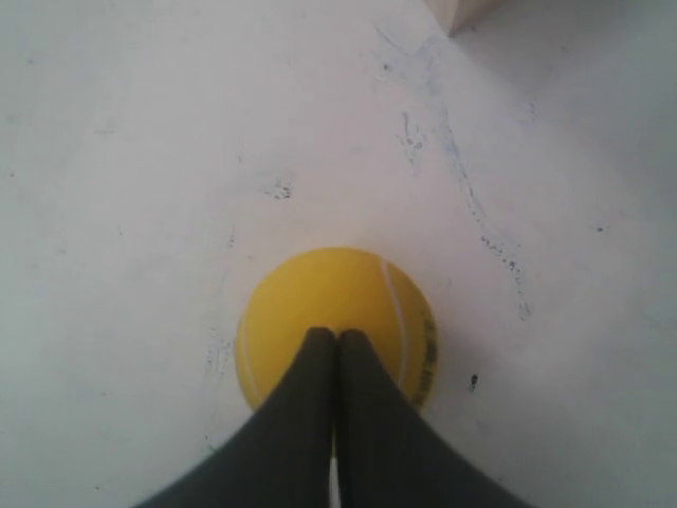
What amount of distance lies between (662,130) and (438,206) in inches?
2.99

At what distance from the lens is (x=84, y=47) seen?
0.193m

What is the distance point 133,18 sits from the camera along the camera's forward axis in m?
0.191

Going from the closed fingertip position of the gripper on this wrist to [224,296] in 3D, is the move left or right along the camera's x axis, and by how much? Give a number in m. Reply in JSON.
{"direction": "left", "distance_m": 0.040}

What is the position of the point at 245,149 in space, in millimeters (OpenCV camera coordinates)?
(-33, -29, 188)

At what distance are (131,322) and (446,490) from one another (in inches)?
6.22

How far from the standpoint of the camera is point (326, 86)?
184 mm

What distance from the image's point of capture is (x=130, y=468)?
0.638 feet

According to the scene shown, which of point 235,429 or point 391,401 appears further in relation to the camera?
point 235,429

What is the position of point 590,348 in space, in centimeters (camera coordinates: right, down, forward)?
(8.5, 3.9, 17.6)

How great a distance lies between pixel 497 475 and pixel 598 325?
6.2 cm

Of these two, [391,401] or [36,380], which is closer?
[391,401]

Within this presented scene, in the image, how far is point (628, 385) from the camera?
175 millimetres

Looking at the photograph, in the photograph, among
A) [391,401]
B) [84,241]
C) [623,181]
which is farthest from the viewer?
[84,241]

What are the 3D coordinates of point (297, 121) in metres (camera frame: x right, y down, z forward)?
(-0.014, -0.039, 0.185)

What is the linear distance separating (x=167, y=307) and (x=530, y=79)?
15.0cm

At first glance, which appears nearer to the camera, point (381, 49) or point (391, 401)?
point (391, 401)

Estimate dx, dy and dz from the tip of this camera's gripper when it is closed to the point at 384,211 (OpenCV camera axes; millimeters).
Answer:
(17, -39, 63)

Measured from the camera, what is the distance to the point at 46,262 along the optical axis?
0.196m

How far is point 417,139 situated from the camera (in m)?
0.181

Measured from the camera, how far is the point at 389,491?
0.062m

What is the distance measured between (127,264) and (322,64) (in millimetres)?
101

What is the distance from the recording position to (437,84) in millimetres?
180

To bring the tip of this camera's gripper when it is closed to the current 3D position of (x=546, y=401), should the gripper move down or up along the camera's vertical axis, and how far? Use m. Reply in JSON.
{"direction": "down", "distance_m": 0.026}

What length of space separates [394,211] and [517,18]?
0.076 m

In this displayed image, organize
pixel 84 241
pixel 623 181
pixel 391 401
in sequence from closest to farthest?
pixel 391 401
pixel 623 181
pixel 84 241

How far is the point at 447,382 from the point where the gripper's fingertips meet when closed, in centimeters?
7.6
